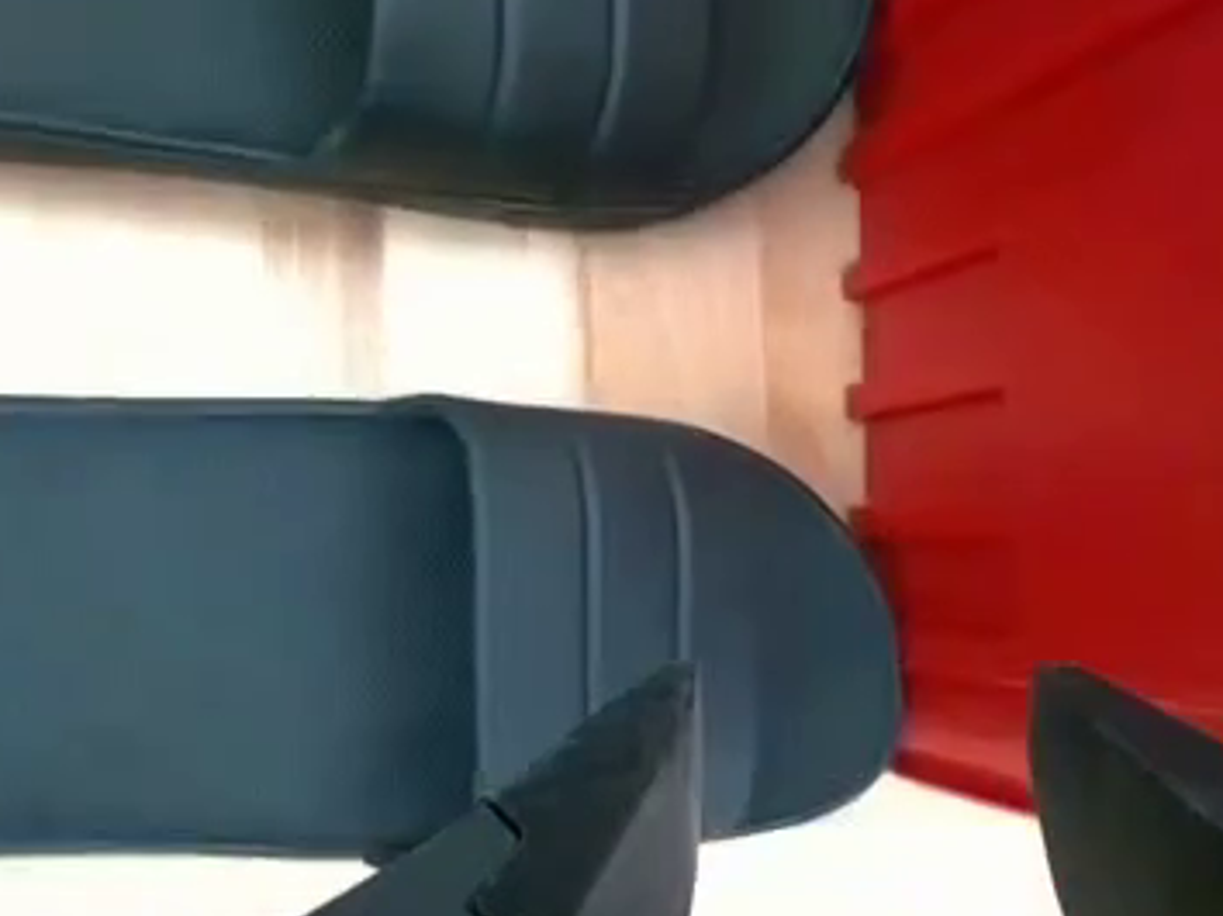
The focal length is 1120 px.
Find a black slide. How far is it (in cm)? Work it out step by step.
Position in the image: (77, 627)
Edges: (272, 402), (272, 852)
Size in pixels = 852 - 402 = 450 px
Physical size ≈ 8.8 cm
Distance from the camera = focal length · physical size / size in pixels = 1120 · 8.8 / 450 = 21.9 cm
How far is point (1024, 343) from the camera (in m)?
0.237
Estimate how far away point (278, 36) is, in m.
0.212
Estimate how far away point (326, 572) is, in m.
0.221
